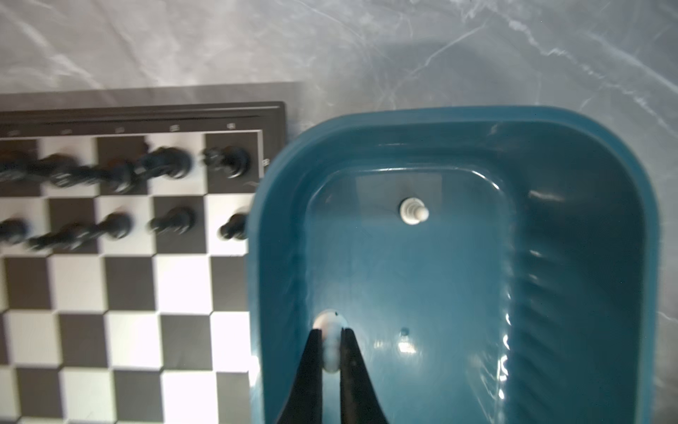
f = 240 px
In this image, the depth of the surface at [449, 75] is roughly 15.5 cm.
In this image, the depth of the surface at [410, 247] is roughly 16.0 cm.
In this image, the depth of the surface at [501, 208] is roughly 15.4 cm.
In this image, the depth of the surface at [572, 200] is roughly 11.8 cm.
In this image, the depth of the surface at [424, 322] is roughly 16.3 cm.
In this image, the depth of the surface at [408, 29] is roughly 15.4 cm.
